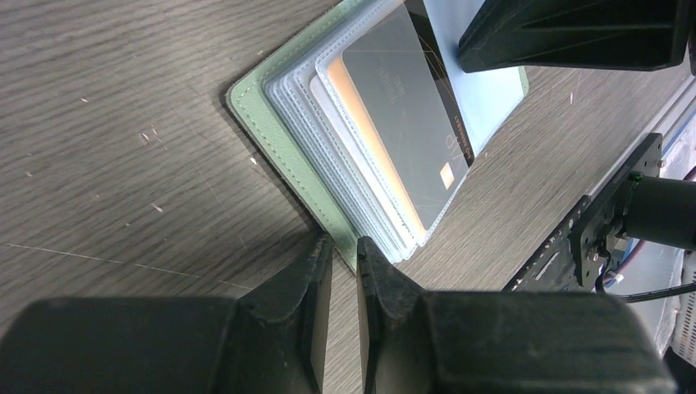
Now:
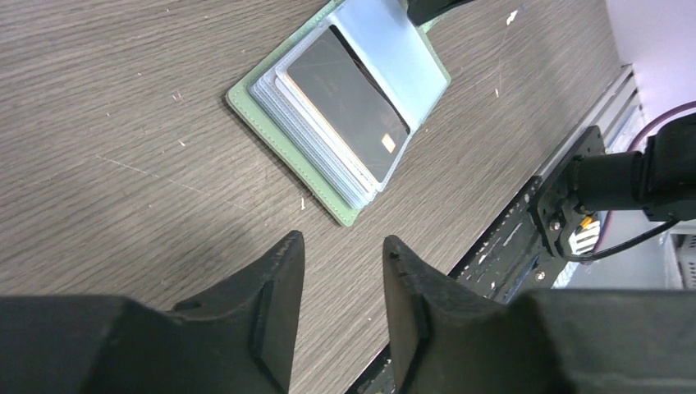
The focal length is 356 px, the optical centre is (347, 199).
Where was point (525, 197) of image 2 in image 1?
[569, 222]
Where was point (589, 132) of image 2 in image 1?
[650, 142]
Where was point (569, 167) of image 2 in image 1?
[623, 187]
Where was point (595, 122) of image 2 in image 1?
[657, 128]
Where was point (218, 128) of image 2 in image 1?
[215, 179]
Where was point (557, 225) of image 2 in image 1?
[596, 256]
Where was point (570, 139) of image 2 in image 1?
[628, 149]
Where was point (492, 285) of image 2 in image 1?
hidden
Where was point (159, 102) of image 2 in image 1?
[120, 146]
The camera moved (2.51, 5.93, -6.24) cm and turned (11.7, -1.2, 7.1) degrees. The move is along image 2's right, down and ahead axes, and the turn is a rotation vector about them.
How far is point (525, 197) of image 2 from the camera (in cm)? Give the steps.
Same point in image 1: (569, 222)
Lens distortion: small
Without the rotation = (569, 222) rotated by (-11.7, 1.2, -7.1) degrees = (591, 268)
Parallax in y = 268 - 197 = 71 px
Pixels from centre = 268 - 199 = 69 px
Depth = (focal length * move down - pixels from centre * move ahead) / parallax = (356 * 5.93 - 69 * (-6.24)) / 71 = (2111.08 - (-430.56)) / 71 = 2541.64 / 71 = 35.8 cm
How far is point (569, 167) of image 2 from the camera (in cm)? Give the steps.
Same point in image 1: (623, 187)
Lens distortion: small
Without the rotation = (623, 187) rotated by (-11.7, 1.2, -7.1) degrees = (637, 225)
Parallax in x = 637 - 569 = 68 px
Pixels from centre = 637 - 347 = 290 px
Depth = (focal length * move right - pixels from centre * move ahead) / parallax = (356 * 2.51 - 290 * (-6.24)) / 68 = (893.56 - (-1809.6)) / 68 = 2703.16 / 68 = 39.8 cm
